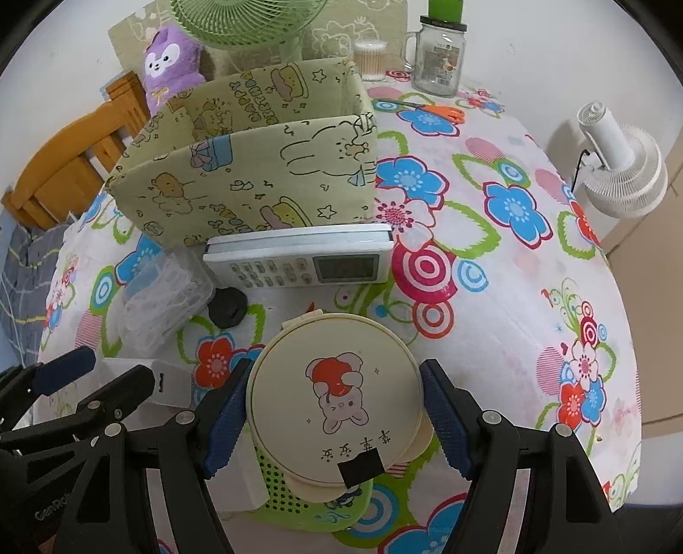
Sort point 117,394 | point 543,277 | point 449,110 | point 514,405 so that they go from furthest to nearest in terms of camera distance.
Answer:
point 449,110, point 543,277, point 514,405, point 117,394

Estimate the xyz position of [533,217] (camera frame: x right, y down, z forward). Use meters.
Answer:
(0.191, -0.063, 0.215)

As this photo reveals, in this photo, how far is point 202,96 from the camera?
210mm

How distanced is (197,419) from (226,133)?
11.61 inches

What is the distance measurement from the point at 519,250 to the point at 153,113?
0.61 meters

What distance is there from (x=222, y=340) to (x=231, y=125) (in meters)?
0.23

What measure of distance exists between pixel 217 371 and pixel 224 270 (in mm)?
70

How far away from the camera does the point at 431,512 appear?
0.364 feet

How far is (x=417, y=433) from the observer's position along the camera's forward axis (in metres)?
0.10

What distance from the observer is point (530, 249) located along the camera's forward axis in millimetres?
197

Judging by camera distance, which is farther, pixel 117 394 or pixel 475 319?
pixel 475 319

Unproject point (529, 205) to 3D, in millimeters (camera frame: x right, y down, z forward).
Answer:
(194, -77, 223)

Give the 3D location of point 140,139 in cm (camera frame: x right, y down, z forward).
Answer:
(-17.4, -12.4, 16.3)

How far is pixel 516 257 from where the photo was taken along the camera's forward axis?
0.19 metres

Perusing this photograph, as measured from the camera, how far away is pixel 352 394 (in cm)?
9.9

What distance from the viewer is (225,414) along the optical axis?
76mm

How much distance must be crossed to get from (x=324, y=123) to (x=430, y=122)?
0.791 ft

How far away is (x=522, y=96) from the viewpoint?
421 millimetres

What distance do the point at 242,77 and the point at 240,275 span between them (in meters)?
0.21

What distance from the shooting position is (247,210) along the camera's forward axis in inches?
7.15

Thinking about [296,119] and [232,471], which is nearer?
[232,471]

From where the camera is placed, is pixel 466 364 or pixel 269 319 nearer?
pixel 466 364

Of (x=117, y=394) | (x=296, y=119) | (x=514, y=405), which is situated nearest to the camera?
(x=117, y=394)
